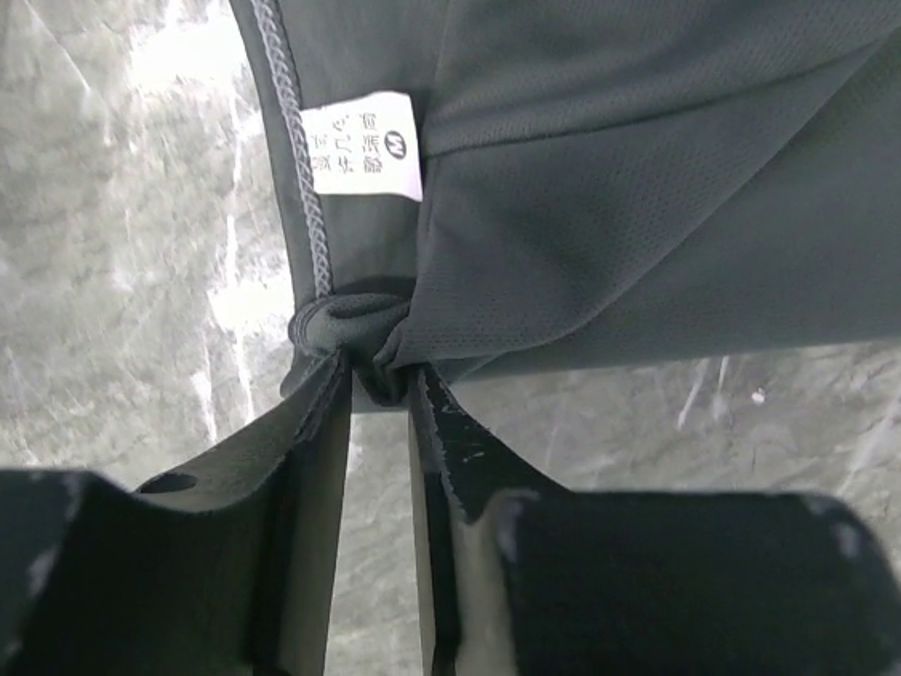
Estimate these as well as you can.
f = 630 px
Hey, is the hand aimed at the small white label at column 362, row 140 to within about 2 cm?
No
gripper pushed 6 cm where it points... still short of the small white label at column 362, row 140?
No
